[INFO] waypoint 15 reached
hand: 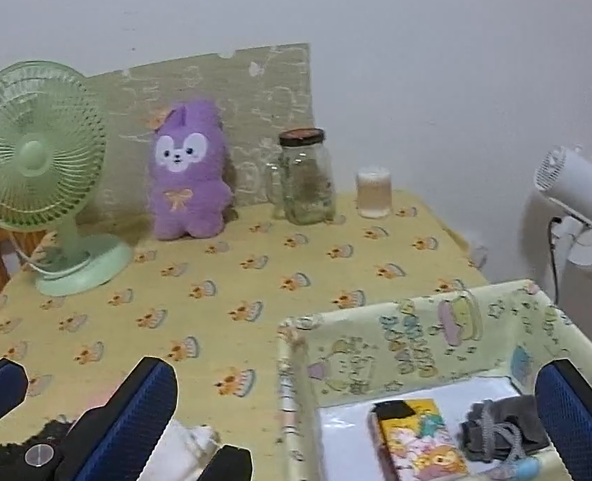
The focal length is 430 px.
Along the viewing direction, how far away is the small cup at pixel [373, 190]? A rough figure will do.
67 cm
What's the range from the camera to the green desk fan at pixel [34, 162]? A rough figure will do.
45 cm
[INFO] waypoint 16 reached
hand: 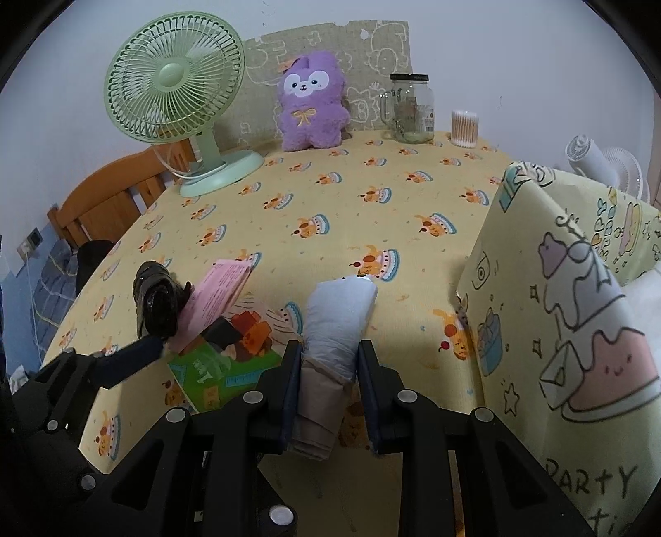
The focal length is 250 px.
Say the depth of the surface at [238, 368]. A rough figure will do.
12 cm
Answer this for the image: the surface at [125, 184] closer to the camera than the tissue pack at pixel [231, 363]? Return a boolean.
False
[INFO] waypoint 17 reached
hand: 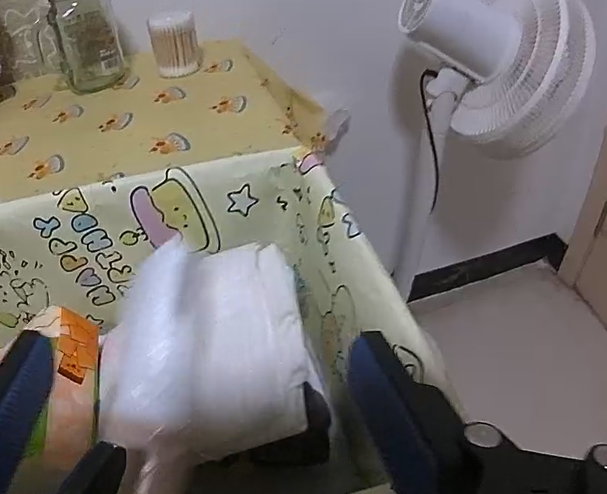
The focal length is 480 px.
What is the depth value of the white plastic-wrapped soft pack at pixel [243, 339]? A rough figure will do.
14 cm
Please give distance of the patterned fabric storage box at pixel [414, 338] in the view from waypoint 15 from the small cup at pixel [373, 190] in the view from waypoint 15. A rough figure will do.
40 cm
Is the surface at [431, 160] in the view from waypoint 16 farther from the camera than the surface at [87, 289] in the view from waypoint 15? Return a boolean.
False
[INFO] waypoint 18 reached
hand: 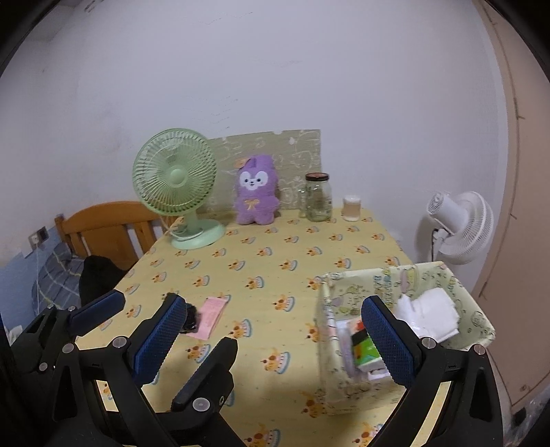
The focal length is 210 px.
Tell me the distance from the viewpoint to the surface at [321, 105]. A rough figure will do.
58 cm
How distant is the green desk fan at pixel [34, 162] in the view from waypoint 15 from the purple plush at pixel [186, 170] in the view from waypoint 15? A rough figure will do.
25 cm
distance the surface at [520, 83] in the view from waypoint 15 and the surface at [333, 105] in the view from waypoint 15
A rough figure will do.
37 cm
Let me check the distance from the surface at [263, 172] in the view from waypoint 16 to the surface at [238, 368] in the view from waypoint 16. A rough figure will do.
35 cm
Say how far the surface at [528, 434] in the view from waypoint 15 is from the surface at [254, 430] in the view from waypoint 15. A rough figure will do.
21 cm
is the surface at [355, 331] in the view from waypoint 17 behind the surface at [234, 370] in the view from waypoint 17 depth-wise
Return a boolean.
True
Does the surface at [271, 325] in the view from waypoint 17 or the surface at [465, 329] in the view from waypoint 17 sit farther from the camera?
The surface at [465, 329] in the view from waypoint 17
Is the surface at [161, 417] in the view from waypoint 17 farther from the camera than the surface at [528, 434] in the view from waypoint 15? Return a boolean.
False
